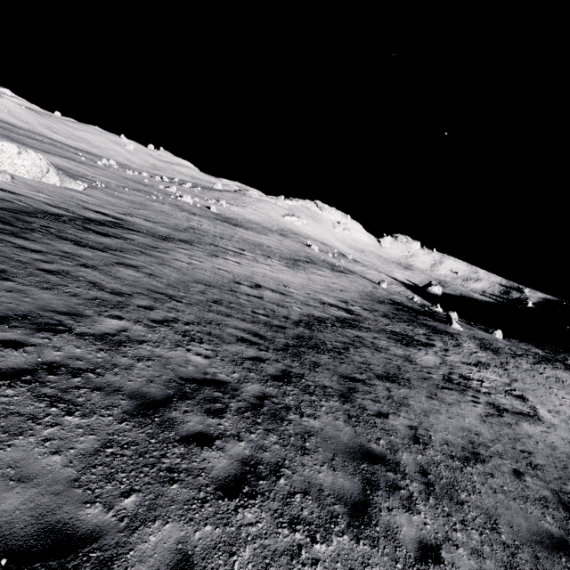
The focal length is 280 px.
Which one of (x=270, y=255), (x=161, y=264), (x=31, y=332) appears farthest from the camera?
(x=270, y=255)

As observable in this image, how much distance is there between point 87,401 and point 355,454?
544cm

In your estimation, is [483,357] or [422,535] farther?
[483,357]

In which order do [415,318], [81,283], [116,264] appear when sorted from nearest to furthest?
[81,283] < [116,264] < [415,318]

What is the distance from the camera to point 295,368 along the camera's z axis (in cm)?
948

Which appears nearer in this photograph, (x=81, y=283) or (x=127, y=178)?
(x=81, y=283)

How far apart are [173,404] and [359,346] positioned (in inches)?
435

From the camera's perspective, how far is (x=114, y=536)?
3.16 meters

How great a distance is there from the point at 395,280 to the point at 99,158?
86.4 metres

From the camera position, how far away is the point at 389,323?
23.4 metres

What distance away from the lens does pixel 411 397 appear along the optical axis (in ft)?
35.6

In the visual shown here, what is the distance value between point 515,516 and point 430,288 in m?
67.5

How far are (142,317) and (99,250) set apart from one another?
22.6ft

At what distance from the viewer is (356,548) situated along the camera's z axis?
4148 millimetres

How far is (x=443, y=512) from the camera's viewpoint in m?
5.57

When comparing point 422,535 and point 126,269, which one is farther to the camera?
point 126,269

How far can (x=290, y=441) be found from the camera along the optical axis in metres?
5.90

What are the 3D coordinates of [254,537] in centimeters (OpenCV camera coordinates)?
(-40, 331, 373)

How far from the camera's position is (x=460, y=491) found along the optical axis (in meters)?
6.48

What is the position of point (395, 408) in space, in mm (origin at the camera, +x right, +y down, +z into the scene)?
(3666, 4078, 9422)

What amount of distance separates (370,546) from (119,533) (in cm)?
348

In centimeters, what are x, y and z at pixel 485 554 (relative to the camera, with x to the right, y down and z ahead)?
(351, 470, 498)

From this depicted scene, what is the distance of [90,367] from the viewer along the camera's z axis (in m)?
5.72
